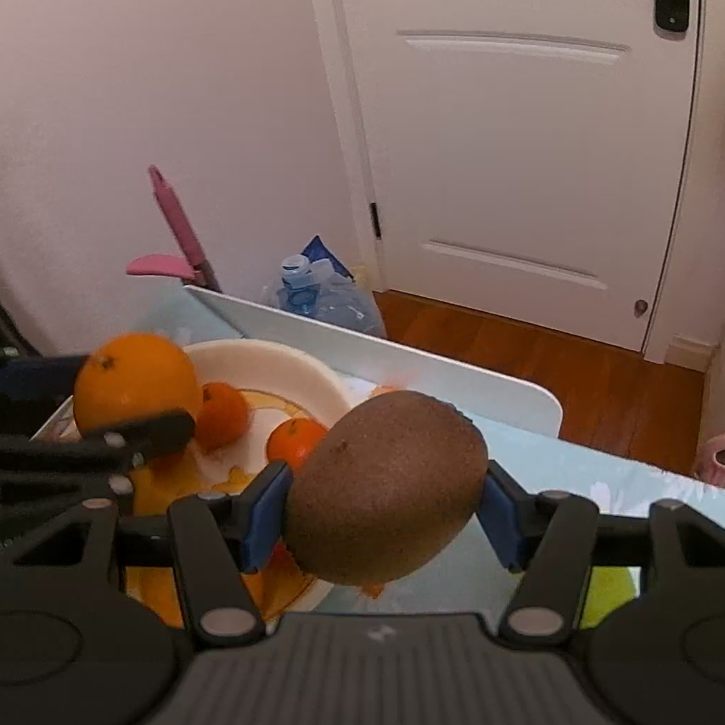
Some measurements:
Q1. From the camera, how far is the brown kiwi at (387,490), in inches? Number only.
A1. 5

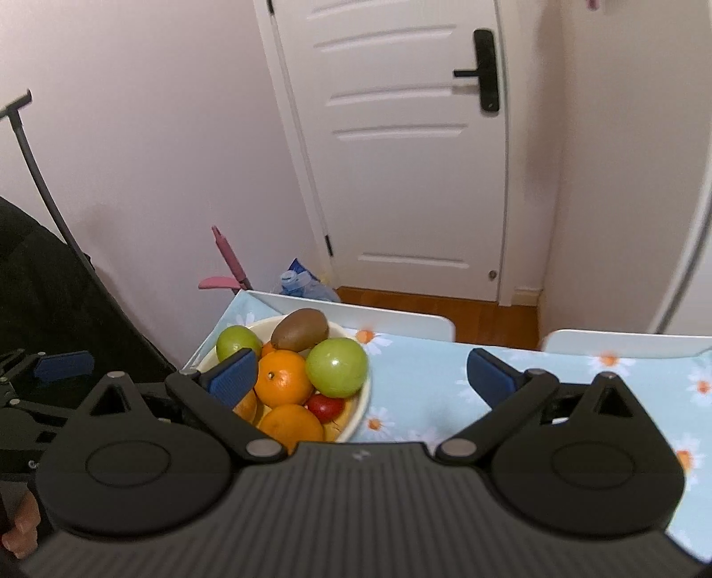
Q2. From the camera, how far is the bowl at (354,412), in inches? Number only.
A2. 11

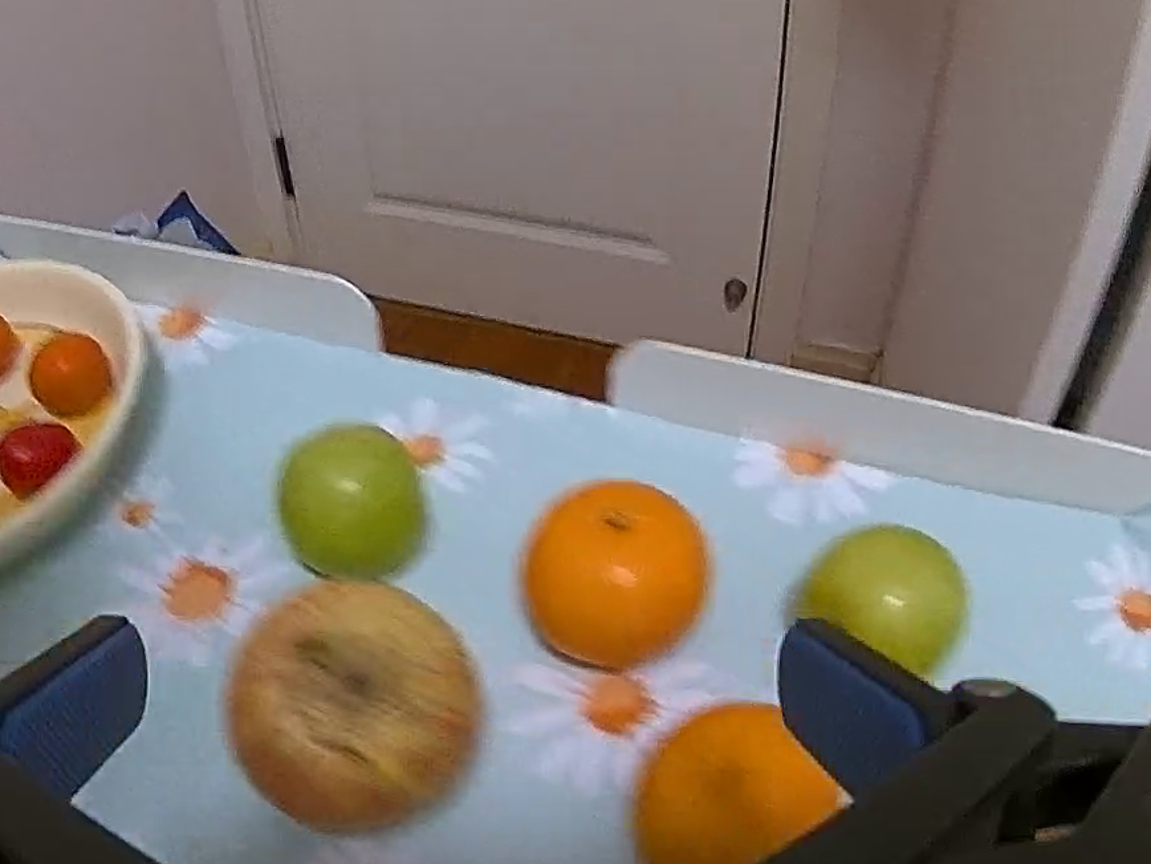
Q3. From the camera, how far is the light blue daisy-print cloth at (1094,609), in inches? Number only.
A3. 12

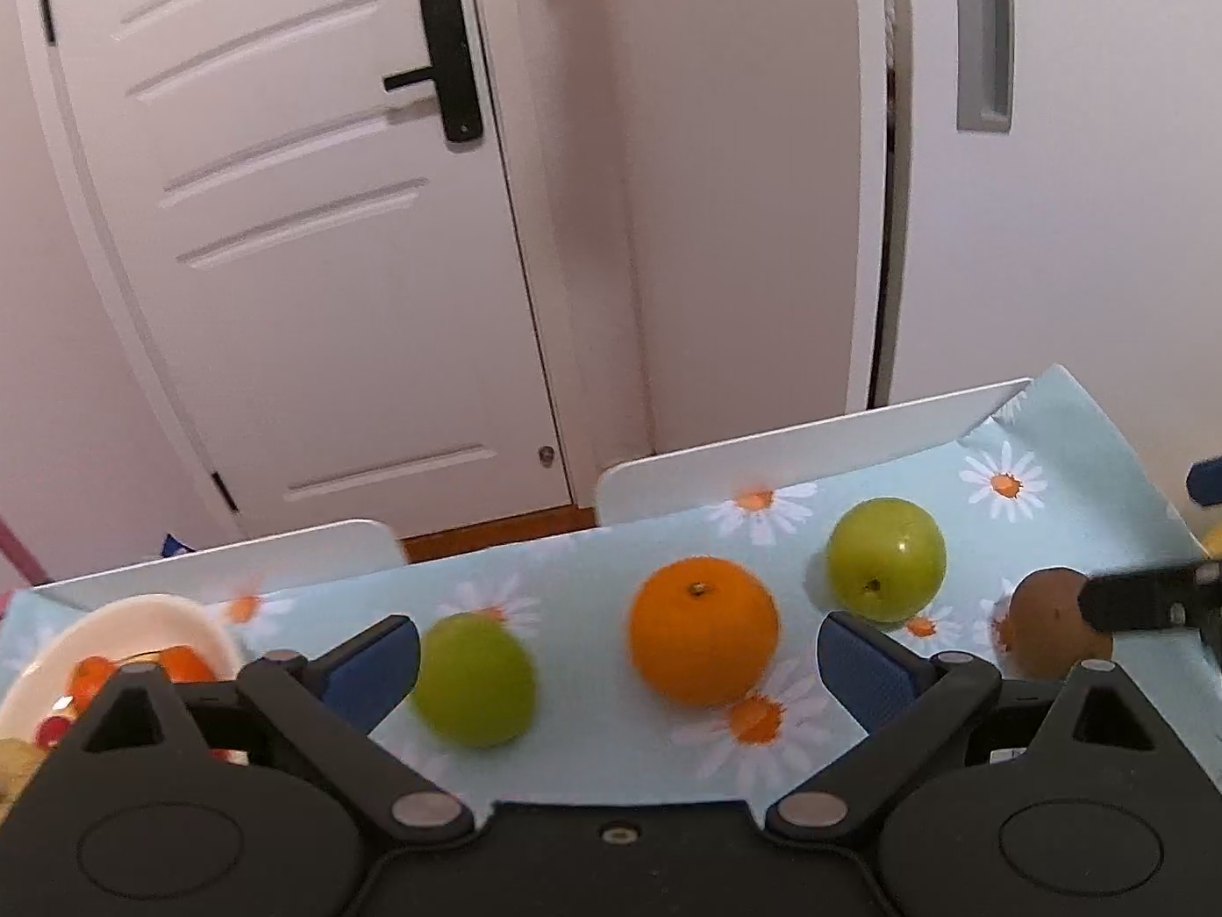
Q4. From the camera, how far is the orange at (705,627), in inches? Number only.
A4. 9

